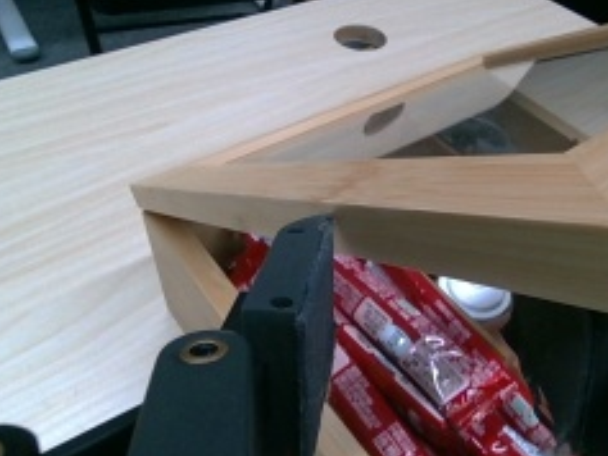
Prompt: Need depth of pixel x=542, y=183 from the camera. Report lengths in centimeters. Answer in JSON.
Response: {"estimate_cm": 8.4}

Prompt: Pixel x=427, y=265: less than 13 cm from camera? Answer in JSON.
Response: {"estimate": true}

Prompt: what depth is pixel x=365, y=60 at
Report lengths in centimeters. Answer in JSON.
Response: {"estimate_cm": 49.5}

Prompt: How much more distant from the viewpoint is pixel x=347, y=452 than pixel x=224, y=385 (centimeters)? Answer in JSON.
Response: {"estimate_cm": 11.5}

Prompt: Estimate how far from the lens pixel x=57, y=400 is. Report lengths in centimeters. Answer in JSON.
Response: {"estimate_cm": 27.4}

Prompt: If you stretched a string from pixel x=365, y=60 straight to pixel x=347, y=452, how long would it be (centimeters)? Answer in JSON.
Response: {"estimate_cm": 38.8}

